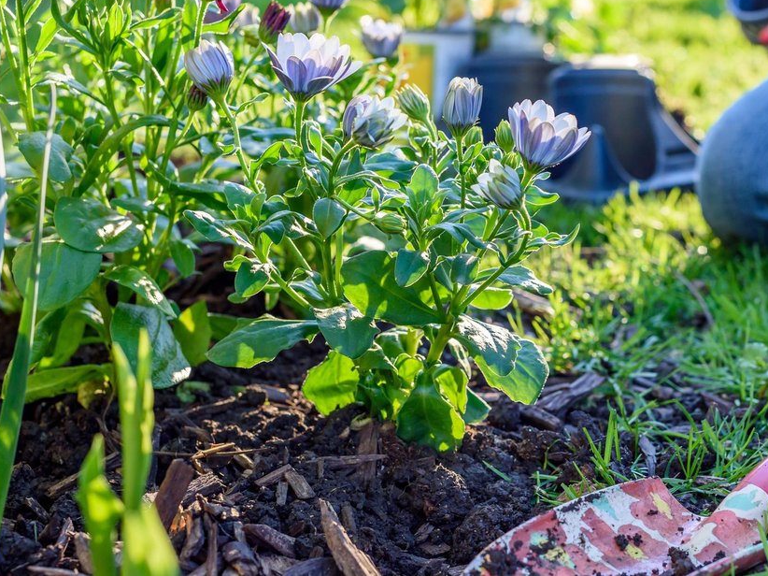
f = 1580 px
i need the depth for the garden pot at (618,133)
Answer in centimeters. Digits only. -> 161
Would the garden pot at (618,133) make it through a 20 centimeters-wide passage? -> Yes
